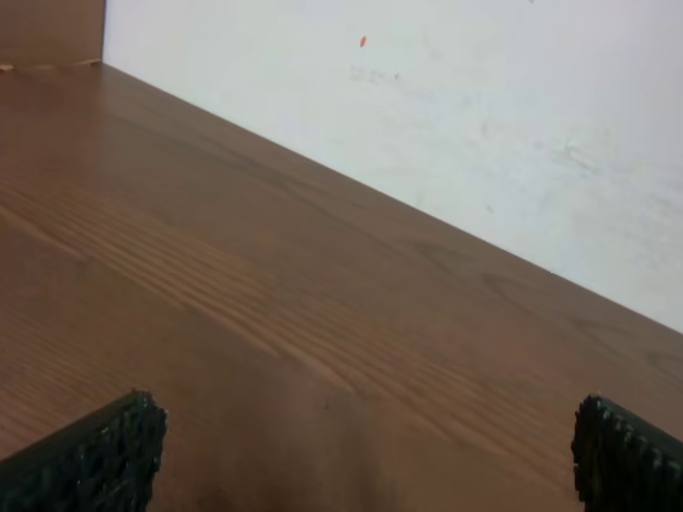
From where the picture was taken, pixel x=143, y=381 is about 275 millimetres away.
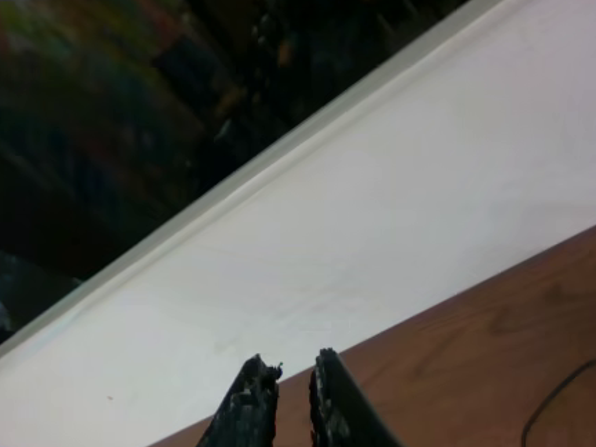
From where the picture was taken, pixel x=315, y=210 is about 638 millimetres away.
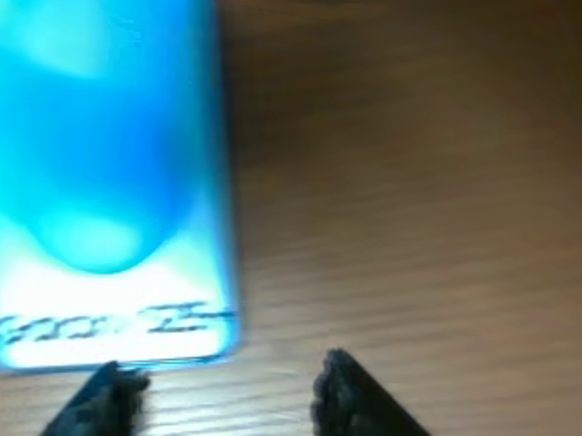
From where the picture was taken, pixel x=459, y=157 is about 176 millimetres away.
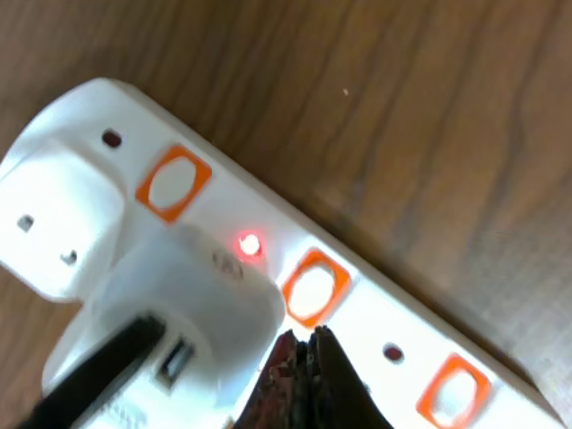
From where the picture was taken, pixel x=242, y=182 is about 135 millimetres away.
